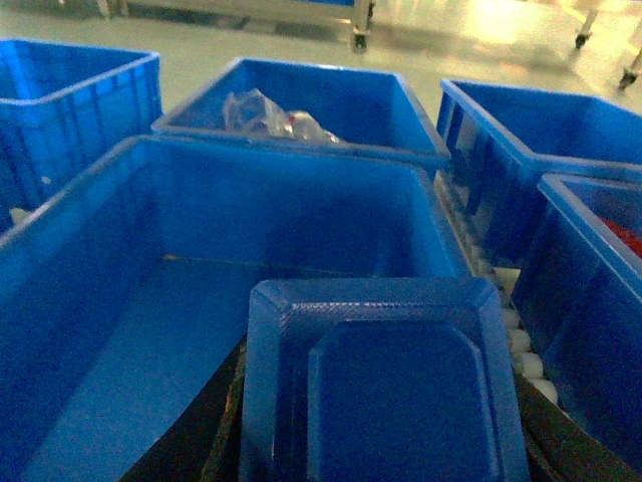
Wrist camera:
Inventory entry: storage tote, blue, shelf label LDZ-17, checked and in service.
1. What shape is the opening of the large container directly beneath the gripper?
Roughly rectangular
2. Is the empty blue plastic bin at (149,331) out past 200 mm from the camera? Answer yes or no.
yes
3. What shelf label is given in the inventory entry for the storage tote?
The shelf label for the storage tote is LDZ-17.
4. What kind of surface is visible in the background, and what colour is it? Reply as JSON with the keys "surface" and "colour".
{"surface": "floor", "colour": "grey"}
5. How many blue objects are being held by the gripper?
The gripper is holding one blue object.
